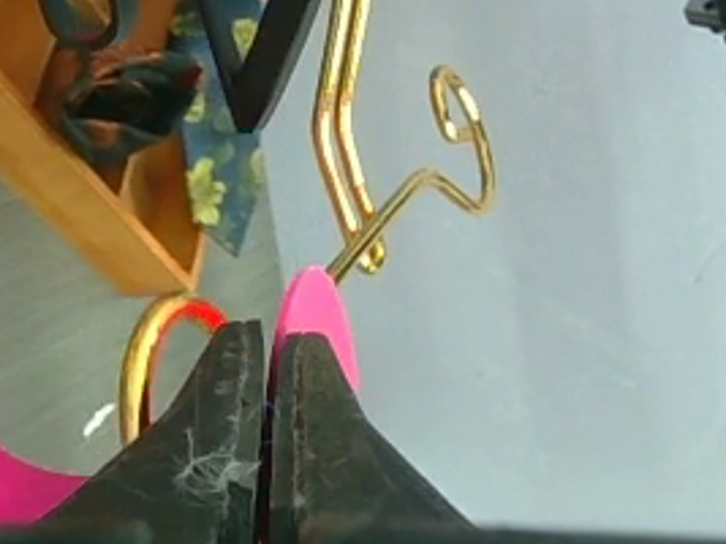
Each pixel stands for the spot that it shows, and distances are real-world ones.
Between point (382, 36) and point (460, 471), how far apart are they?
0.37 m

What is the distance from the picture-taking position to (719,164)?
800mm

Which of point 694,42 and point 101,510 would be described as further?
point 694,42

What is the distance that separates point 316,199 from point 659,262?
272mm

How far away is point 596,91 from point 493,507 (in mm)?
359

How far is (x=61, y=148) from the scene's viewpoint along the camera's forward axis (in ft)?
1.68

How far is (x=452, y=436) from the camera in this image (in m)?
0.92

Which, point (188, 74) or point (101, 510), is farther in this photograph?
point (188, 74)

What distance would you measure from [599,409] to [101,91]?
523mm

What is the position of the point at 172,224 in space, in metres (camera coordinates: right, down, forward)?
(-0.116, -0.029, 0.638)

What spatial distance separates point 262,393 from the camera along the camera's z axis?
11.6 cm

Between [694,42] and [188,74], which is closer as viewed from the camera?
[188,74]

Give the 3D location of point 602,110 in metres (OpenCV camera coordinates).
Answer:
(0.179, -0.123, 0.817)

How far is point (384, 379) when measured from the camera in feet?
3.04

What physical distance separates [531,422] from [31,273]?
0.48m

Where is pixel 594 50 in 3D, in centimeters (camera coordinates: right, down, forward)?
(17.2, -16.7, 80.8)

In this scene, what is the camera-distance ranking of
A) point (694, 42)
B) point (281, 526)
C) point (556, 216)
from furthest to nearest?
point (556, 216) > point (694, 42) > point (281, 526)

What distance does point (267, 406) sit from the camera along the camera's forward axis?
11.2 cm

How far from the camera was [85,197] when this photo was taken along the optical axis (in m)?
0.54

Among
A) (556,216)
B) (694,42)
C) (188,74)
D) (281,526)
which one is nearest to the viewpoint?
(281,526)

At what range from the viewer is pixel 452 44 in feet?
2.75

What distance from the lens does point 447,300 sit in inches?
35.09

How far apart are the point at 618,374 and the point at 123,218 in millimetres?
459
